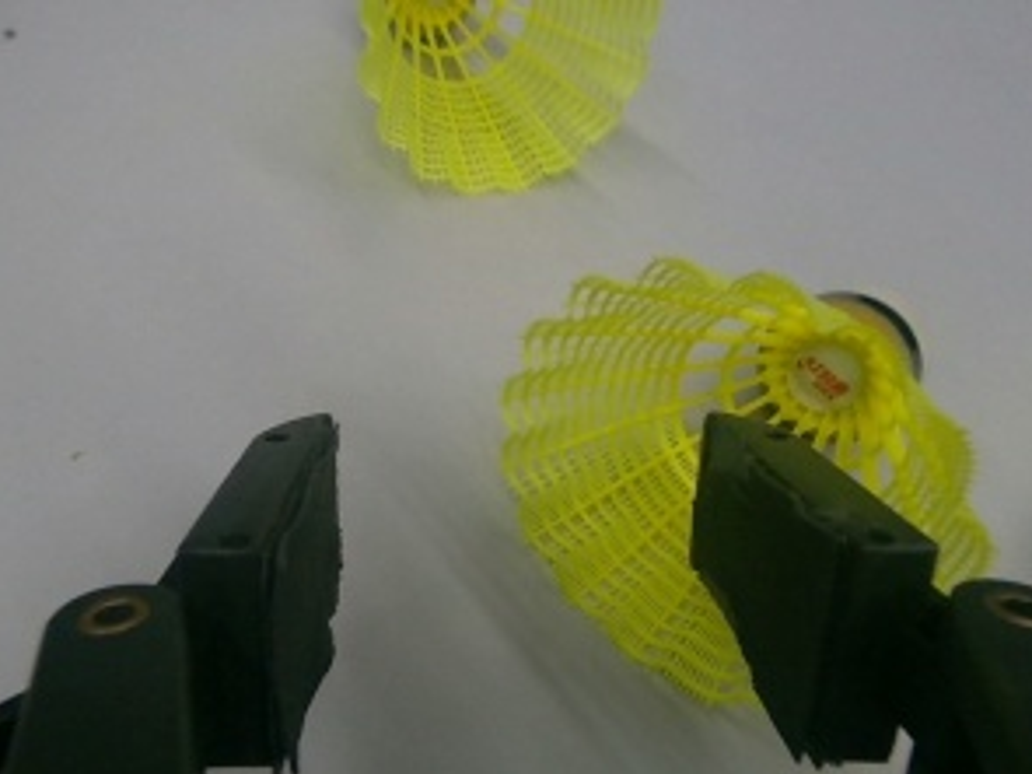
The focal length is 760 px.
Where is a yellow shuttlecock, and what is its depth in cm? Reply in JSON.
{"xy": [498, 78], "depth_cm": 18.1}
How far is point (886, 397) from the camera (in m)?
0.113
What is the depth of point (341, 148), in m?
0.173
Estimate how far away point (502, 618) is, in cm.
11.9
